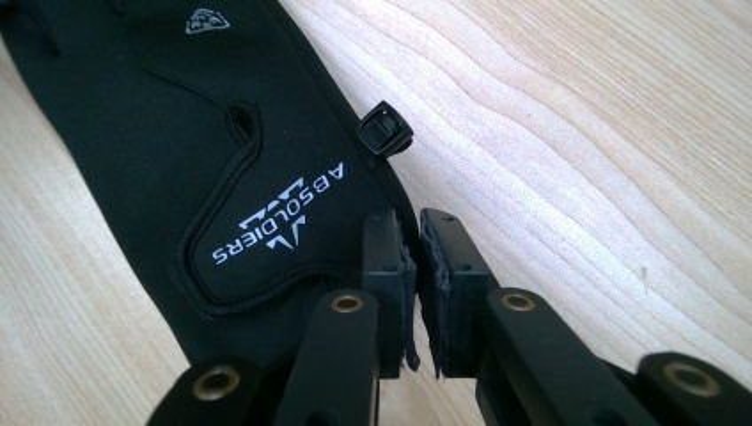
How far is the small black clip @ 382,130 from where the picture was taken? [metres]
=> I'd estimate 0.110 metres.
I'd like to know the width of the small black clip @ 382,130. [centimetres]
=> Approximately 1.2 centimetres.
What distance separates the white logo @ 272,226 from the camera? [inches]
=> Looks like 4.2 inches.
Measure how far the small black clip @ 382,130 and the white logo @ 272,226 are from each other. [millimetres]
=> It comes to 41 millimetres.
